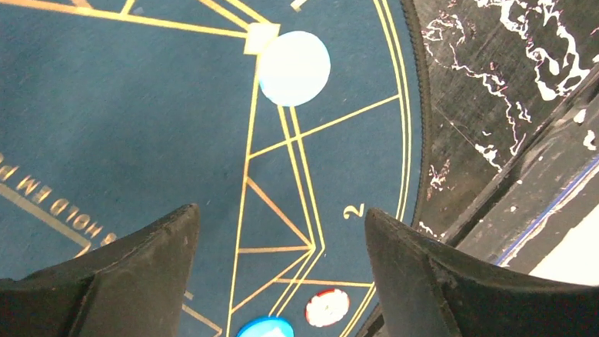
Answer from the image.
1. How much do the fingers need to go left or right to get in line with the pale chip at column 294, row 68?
right by 0.3in
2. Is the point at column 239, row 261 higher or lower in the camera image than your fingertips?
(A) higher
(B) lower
(B)
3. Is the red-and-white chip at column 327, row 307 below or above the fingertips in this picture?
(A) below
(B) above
(A)
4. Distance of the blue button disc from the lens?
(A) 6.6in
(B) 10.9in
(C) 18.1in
(B)
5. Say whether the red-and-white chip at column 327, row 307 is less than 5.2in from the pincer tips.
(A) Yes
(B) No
(B)
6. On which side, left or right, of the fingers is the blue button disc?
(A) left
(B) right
(A)
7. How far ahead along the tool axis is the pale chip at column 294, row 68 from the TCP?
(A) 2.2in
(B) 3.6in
(B)
